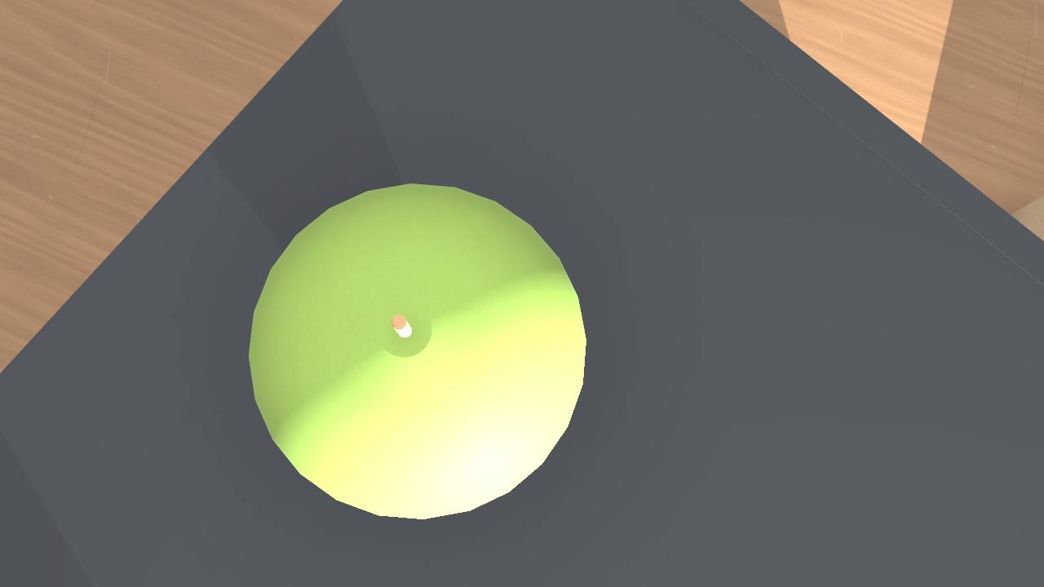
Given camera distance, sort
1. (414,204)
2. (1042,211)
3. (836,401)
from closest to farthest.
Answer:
(414,204) → (836,401) → (1042,211)

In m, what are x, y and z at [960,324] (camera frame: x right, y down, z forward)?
(0.095, 0.007, 0.281)

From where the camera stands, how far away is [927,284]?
0.927ft

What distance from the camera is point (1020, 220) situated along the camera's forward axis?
0.711 m

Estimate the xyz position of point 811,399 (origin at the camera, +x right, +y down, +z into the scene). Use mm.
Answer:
(62, 23, 279)

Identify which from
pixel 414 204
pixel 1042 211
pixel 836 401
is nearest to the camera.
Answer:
pixel 414 204

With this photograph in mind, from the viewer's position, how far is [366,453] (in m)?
0.225

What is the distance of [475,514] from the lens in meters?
0.275

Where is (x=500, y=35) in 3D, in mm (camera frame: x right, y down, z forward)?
(-5, -58, 292)

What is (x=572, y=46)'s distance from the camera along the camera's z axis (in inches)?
11.48

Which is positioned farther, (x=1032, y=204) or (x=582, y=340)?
(x=1032, y=204)

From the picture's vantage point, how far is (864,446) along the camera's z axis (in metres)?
0.277

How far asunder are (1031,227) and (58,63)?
0.555 m

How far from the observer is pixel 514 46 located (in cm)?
29.2

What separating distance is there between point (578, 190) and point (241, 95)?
50.4cm

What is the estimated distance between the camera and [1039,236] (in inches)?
26.56

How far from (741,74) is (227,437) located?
139mm

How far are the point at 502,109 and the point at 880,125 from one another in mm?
84

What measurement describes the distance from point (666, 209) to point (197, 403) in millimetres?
111

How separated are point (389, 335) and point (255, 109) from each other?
0.091 m

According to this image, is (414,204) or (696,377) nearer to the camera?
(414,204)

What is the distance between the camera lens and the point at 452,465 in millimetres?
227

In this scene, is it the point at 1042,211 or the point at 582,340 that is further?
the point at 1042,211
